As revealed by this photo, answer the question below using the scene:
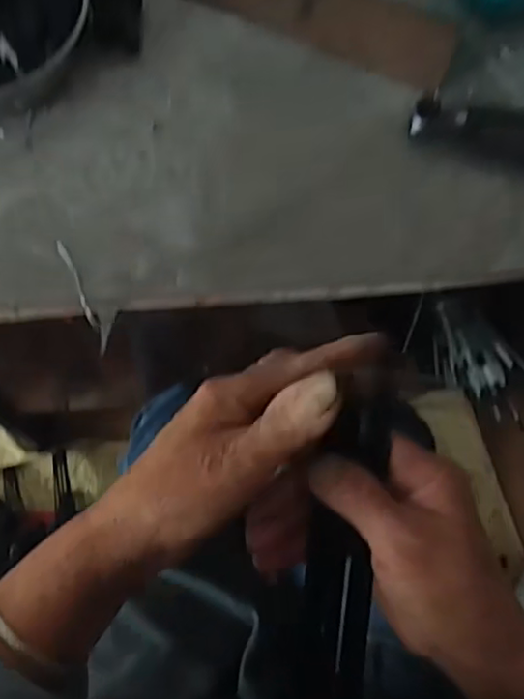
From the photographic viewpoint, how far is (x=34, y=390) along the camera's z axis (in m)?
1.069

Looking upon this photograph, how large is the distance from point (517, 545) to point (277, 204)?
37.46 inches

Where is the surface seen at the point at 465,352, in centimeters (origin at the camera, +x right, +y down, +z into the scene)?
(35.7, 0.8, 117.9)

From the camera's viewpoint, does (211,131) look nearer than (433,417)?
Yes

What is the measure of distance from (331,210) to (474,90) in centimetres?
12.6

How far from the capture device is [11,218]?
1.217 ft

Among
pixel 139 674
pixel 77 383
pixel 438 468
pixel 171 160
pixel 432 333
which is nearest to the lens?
pixel 438 468

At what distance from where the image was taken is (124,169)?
0.392 meters

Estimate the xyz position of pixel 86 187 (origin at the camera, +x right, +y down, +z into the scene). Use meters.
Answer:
(-0.106, -0.097, 0.385)

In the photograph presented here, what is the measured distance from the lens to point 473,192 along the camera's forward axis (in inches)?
15.93

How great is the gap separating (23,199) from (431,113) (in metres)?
0.248

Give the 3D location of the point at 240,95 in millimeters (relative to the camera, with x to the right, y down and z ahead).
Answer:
(-15, -157, 413)

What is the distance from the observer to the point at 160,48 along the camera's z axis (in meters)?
0.417

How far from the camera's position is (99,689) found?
1.451 feet

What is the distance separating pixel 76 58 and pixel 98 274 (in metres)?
0.150

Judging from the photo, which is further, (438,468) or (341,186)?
(341,186)

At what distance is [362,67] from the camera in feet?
1.403

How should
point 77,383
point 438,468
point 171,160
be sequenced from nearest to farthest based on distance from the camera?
point 438,468 < point 171,160 < point 77,383

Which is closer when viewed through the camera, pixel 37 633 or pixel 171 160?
pixel 37 633

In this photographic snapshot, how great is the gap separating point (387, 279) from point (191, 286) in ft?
0.384

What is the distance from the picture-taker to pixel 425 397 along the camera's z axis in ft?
3.908

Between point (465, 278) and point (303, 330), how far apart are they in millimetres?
767

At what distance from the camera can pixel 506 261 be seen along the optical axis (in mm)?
397
